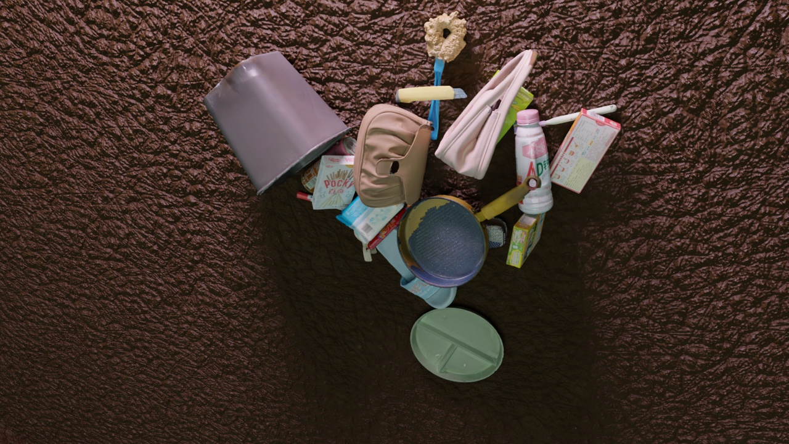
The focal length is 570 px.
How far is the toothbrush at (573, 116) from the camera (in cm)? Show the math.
Edge pixels: (539, 124), (616, 107)
Actual span across the line of sight ≈ 15.1 cm
Span in the image = √((616 − 539)² + (124 − 107)²) = 79 px
Distance = focal length × actual span ÷ span in the image = 570 × 15.1 ÷ 79 = 108.9 cm
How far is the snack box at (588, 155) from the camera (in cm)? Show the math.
Edge pixels: (603, 116), (563, 187)
Actual span across the line of sight ≈ 15.5 cm
Span in the image = √((603 − 563)² + (187 − 116)²) = 81 px
Distance = focal length × actual span ÷ span in the image = 570 × 15.5 ÷ 81 = 109.1 cm
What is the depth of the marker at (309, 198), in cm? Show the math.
Edge pixels: (297, 191), (343, 209)
Actual span across the line of sight ≈ 11.4 cm
Span in the image = √((343 − 297)² + (209 − 191)²) = 49 px
Distance = focal length × actual span ÷ span in the image = 570 × 11.4 ÷ 49 = 132.6 cm
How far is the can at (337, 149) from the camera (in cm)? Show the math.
Edge pixels: (303, 187), (355, 139)
Actual span across the line of sight ≈ 15.4 cm
Span in the image = √((355 − 303)² + (187 − 139)²) = 71 px
Distance = focal length × actual span ÷ span in the image = 570 × 15.4 ÷ 71 = 123.6 cm
